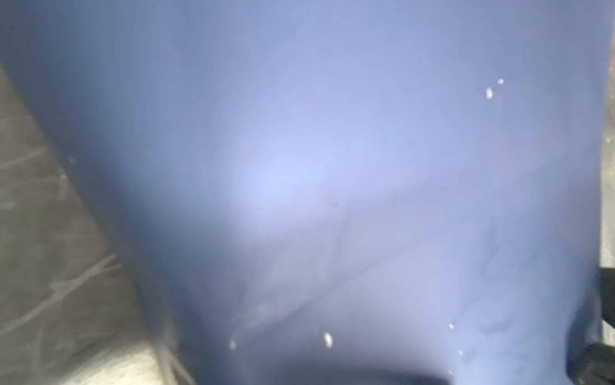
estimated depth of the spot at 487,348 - 10 centimeters
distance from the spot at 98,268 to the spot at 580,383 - 16 centimeters
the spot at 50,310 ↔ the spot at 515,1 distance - 14 centimeters
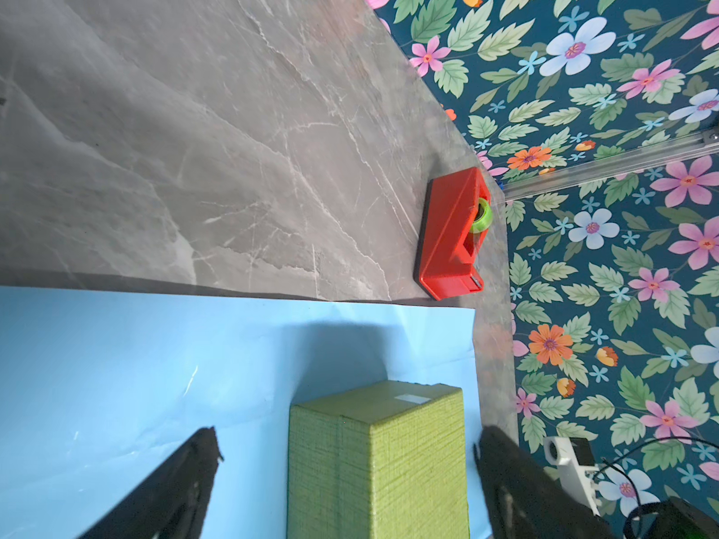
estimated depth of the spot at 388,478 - 17 centimeters
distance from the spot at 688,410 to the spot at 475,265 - 47 centimeters
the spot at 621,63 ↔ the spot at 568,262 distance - 39 centimeters
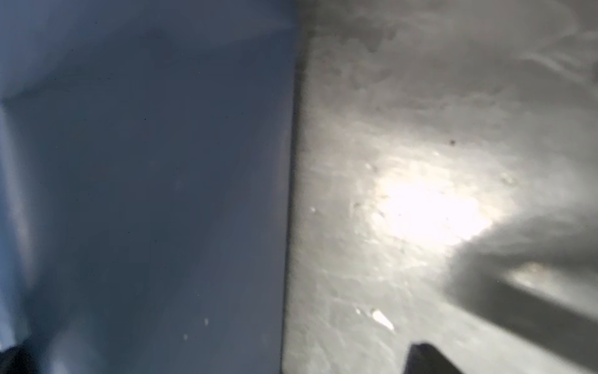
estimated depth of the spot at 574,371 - 11 centimeters
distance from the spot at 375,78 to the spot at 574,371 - 7 centimeters
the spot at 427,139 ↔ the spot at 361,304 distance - 5 centimeters
